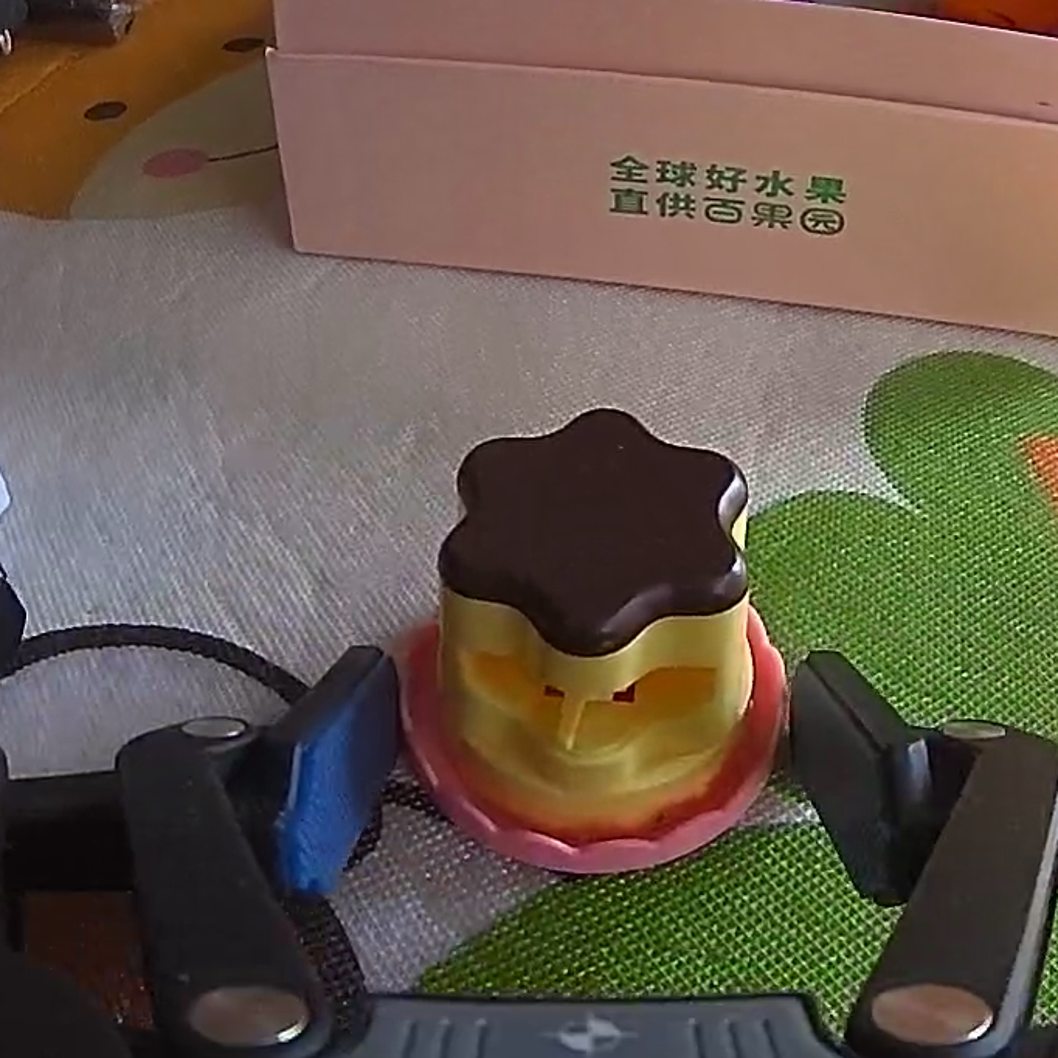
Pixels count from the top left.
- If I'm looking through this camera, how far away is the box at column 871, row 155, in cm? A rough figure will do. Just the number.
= 22
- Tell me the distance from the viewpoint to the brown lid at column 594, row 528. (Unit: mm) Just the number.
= 118
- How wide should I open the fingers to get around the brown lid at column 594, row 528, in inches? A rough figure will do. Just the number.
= 1
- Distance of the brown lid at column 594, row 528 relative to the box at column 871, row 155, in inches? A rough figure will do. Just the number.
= 5
